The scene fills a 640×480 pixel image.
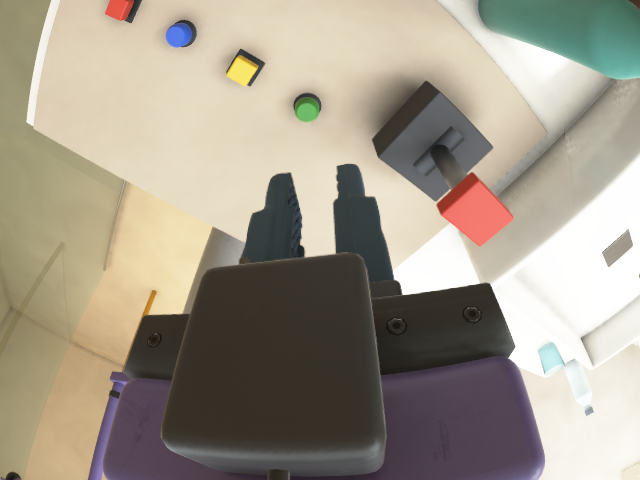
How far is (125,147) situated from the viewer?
35.4cm

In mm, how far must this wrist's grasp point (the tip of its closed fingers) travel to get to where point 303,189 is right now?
252

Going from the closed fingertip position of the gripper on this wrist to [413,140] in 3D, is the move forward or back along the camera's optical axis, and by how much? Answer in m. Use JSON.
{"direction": "forward", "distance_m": 0.135}

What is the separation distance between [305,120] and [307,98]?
0.024 metres

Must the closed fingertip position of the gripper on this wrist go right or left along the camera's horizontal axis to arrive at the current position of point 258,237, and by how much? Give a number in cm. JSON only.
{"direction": "left", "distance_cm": 2.1}

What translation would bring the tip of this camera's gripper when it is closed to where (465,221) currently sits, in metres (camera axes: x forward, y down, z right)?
(0.065, 0.010, 0.108)

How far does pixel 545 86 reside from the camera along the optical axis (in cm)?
29.8

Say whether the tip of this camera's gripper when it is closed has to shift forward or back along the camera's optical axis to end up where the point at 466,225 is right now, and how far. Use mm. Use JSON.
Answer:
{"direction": "forward", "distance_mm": 67}

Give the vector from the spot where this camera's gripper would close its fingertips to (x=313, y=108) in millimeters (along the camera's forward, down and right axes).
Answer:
(155, -112, -6)

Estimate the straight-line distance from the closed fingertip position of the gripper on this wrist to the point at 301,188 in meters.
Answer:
0.251

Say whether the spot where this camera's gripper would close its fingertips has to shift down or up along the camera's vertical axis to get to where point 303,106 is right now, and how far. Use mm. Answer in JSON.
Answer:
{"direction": "up", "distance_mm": 113}

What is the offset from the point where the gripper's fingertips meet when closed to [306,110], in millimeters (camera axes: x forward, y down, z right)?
(156, -110, -13)

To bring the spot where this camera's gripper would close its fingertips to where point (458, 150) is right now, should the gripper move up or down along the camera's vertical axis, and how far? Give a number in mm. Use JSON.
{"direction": "up", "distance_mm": 67}

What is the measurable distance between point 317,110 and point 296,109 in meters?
0.022

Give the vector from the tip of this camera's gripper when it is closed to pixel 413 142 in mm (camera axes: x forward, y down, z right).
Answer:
(136, -71, 91)

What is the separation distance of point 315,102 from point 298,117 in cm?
2.4

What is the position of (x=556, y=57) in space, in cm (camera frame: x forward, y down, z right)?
(27.1, -22.1, 28.6)

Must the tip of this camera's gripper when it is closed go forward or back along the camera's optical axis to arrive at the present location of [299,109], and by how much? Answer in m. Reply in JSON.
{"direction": "forward", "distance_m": 0.156}

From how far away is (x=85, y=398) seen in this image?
2.293m

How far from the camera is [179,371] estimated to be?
0.043 m
